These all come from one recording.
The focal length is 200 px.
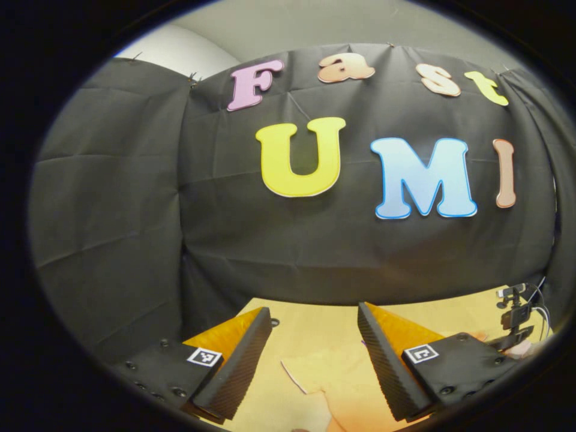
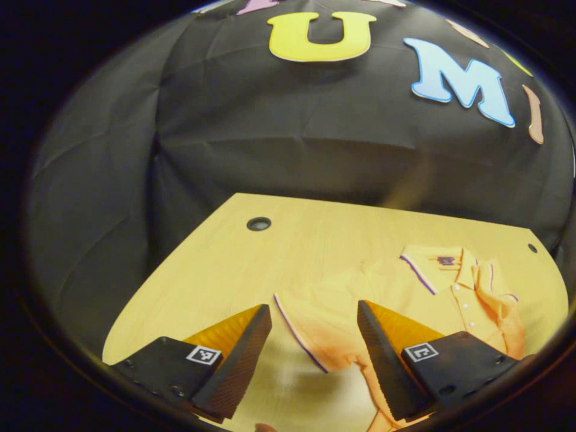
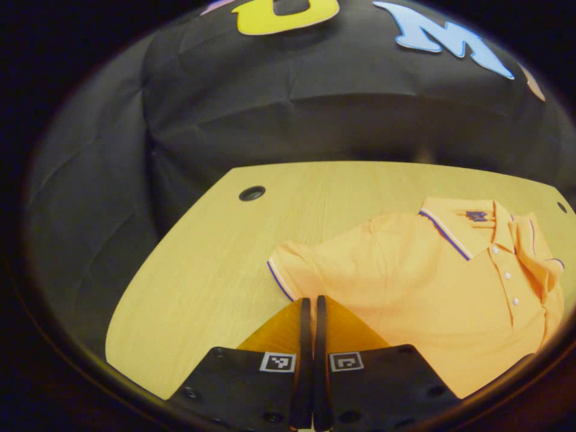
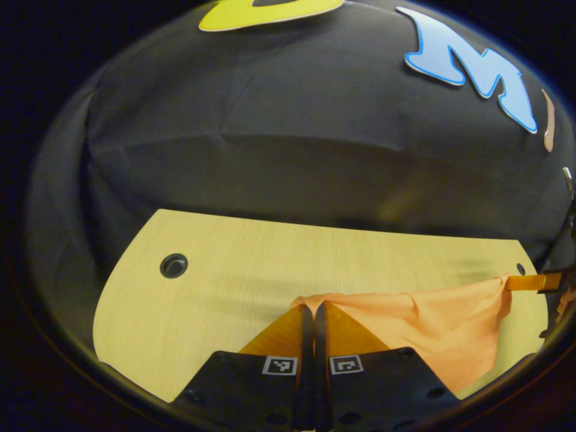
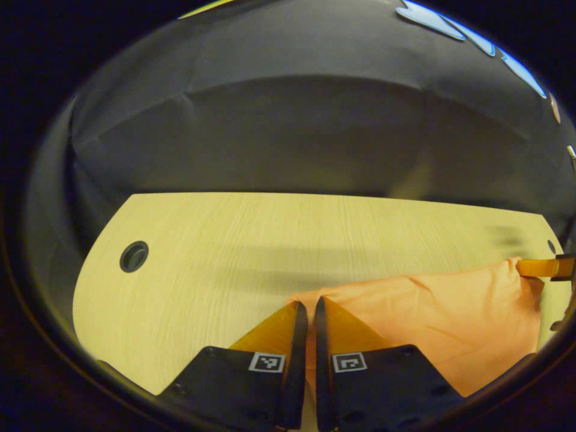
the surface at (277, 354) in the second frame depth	17.2 cm
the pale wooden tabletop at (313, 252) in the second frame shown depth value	35.0 cm
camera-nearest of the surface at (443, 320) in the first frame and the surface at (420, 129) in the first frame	the surface at (443, 320) in the first frame
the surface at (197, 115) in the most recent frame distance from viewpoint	21.6 cm
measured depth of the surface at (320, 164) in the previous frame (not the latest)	31.3 cm
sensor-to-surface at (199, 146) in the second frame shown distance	56.4 cm
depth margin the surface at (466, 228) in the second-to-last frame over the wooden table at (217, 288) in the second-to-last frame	8.5 cm
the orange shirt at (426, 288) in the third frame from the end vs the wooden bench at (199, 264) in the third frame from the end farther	the wooden bench
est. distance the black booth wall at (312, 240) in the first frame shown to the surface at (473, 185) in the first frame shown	67.1 cm
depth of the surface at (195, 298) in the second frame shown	25.6 cm
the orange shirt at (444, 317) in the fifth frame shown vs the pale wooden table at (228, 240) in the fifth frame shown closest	the orange shirt
